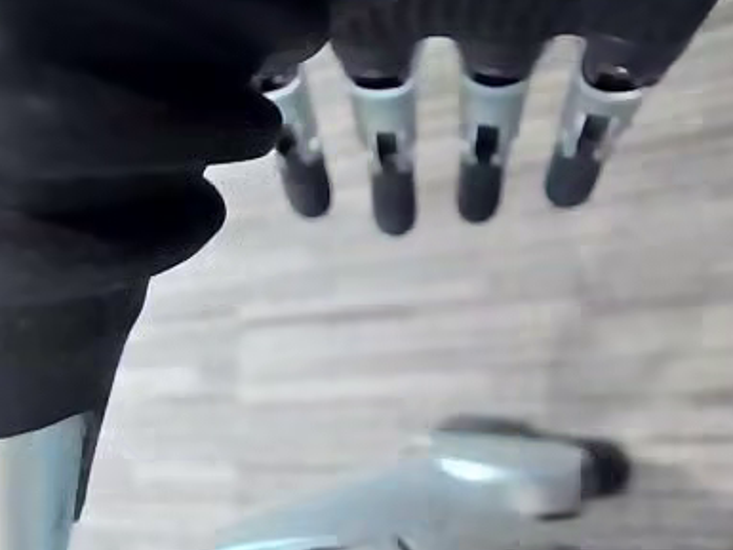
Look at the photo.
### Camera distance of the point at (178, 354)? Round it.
Around 79 cm.

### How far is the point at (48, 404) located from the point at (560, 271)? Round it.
It comes to 54 cm.

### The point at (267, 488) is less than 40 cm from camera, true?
no

